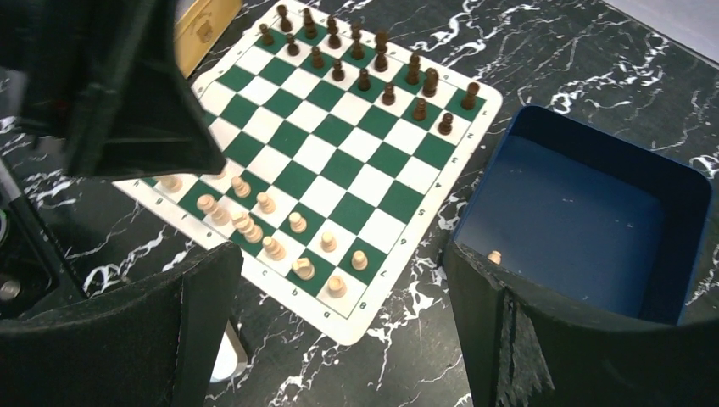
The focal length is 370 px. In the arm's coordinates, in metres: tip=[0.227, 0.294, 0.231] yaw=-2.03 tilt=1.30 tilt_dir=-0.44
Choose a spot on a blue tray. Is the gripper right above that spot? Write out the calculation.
Blue tray: at (588, 208)
Where the gripper would land: (364, 320)
Gap right in the image ≈ 0.234 m
Gap up in the image ≈ 0.107 m
Image right, in the arm's axes = (cos(yaw), sin(yaw)) = (cos(-2.03), sin(-2.03)) = (-0.443, -0.896)
Image up, in the arm's axes = (-sin(yaw), cos(yaw)) = (0.896, -0.443)
Move = gap right × image right + gap up × image up = 0.234 × (-0.443, -0.896) + 0.107 × (0.896, -0.443) = (-0.008, -0.257) m
Goal = tip + move = (0.227, 0.294) + (-0.008, -0.257) = (0.219, 0.037) m
Length of the move = √((-0.008)² + (-0.257)²) = 0.257 m
Lined up (within 0.02 m)? 0.257 ≥ 0.02, so no
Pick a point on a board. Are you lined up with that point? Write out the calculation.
Board: at (355, 165)
Where the gripper would land: (364, 320)
Gap right in the image ≈ -0.006 m
Gap up in the image ≈ 0.163 m
Image right, in the arm's axes = (cos(yaw), sin(yaw)) = (cos(-2.03), sin(-2.03)) = (-0.443, -0.896)
Image up, in the arm's axes = (-sin(yaw), cos(yaw)) = (0.896, -0.443)
Move = gap right × image right + gap up × image up = -0.006 × (-0.443, -0.896) + 0.163 × (0.896, -0.443) = (0.149, -0.067) m
Goal = tip + move = (0.227, 0.294) + (0.149, -0.067) = (0.376, 0.227) m
Length of the move = √(0.149² + (-0.067)²) = 0.163 m
Lined up (within 0.02 m)? 0.163 ≥ 0.02, so no
